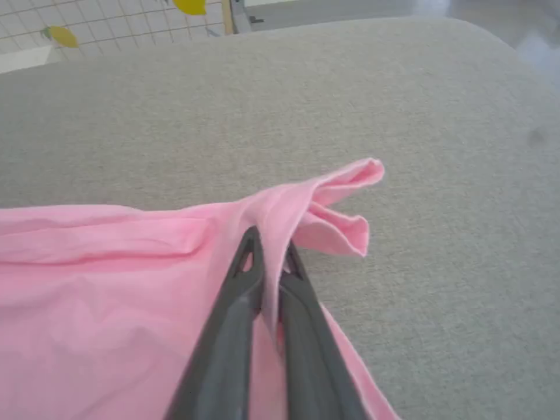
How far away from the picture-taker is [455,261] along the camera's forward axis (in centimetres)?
18.9

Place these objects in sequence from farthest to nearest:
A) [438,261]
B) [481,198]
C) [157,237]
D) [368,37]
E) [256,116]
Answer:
[368,37] > [256,116] > [481,198] > [438,261] > [157,237]

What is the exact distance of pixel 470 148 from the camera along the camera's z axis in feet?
0.784

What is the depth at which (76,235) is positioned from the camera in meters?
0.164

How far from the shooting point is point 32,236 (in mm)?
161

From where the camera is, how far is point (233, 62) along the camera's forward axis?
0.292 meters

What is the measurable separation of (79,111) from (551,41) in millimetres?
1387

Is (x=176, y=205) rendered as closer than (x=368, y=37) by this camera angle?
Yes

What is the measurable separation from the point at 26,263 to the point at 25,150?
0.405 feet

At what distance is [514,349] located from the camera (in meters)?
0.167

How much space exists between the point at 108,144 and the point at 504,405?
1.021 feet

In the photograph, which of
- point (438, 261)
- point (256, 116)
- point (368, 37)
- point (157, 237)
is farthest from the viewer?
point (368, 37)

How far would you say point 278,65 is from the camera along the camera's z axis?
0.947 feet

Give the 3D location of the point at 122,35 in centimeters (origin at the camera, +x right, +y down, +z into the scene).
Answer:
(-41.0, -45.9, 71.3)

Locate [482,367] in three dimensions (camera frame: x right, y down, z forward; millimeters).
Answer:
(110, 85, 162)

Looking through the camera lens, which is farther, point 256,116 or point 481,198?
point 256,116

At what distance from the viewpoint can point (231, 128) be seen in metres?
0.239

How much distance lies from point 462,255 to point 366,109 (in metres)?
0.138

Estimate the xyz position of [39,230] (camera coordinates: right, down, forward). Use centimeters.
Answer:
(-14.8, 1.3, 16.5)

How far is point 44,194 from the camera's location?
7.95 inches

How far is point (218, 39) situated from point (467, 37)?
28.2cm

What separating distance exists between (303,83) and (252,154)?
3.92 inches
